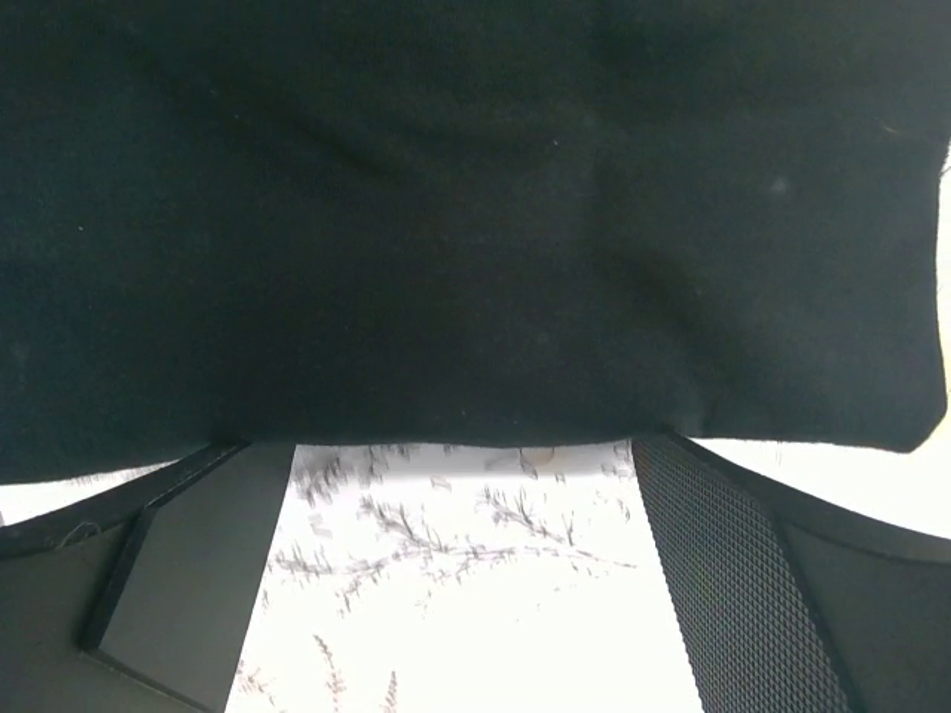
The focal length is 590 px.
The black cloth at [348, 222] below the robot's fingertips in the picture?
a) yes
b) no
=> b
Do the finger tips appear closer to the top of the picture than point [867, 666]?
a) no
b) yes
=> b
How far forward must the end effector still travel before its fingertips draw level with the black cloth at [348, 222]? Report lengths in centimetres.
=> 1.9 cm
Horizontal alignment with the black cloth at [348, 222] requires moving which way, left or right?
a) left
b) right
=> a
